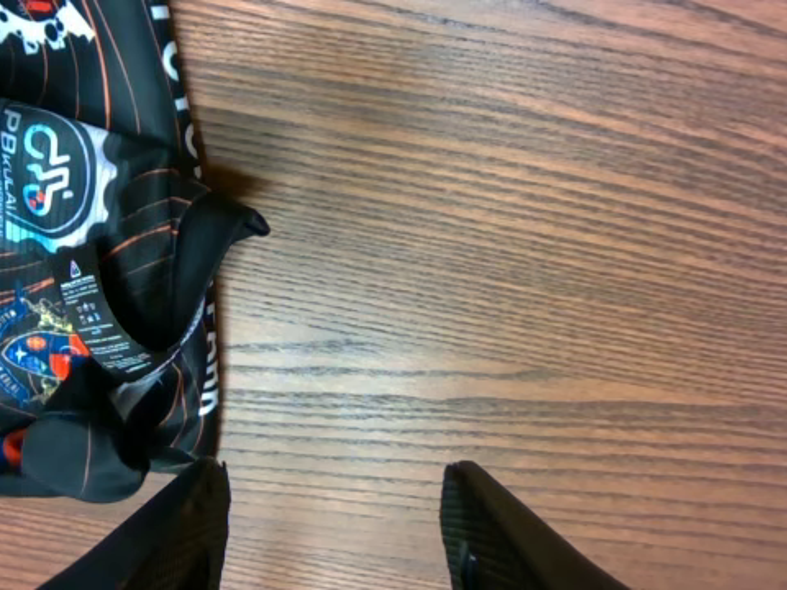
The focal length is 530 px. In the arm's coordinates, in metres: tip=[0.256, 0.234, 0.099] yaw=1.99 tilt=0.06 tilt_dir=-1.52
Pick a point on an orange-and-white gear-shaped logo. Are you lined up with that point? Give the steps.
Orange-and-white gear-shaped logo: at (51, 31)
Where the gripper would land: (350, 272)
Gap right in the picture ≈ -0.089 m
Gap up in the picture ≈ 0.079 m
Picture right, in the arm's axes = (cos(yaw), sin(yaw)) = (cos(1.99), sin(1.99)) = (-0.407, 0.913)
Picture up, in the arm's axes = (-sin(yaw), cos(yaw)) = (-0.913, -0.407)
Move = gap right × picture right + gap up × picture up = -0.089 × (-0.407, 0.913) + 0.079 × (-0.913, -0.407) = (-0.036, -0.113) m
Target = tip + move = (0.256, 0.234) + (-0.036, -0.113) = (0.220, 0.121) m
Distance to move = √((-0.036)² + (-0.113)²) = 0.119 m
Lined up (within 0.02 m)? 0.119 ≥ 0.02, so no
